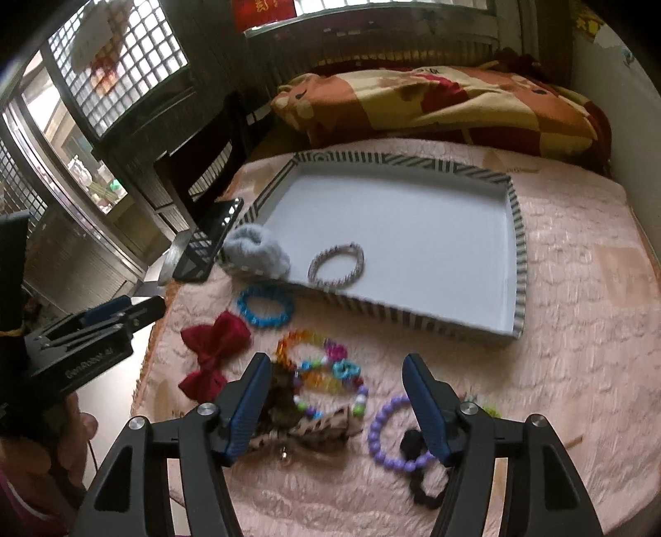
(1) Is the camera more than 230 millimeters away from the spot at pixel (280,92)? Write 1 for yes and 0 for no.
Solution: 1
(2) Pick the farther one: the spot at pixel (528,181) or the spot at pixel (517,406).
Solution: spot at pixel (528,181)
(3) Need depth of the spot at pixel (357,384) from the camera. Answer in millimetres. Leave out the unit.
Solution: 205
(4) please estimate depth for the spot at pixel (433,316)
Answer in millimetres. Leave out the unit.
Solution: 185
